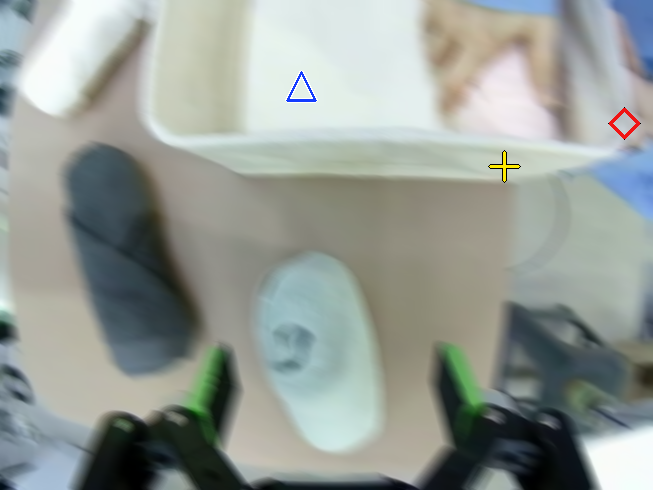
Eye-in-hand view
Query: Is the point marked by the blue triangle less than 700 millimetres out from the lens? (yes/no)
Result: yes
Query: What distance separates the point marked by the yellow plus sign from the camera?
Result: 219 millimetres
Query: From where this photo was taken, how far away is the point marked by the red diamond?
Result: 156 millimetres
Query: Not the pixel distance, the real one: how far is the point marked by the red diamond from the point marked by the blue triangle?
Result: 254 millimetres
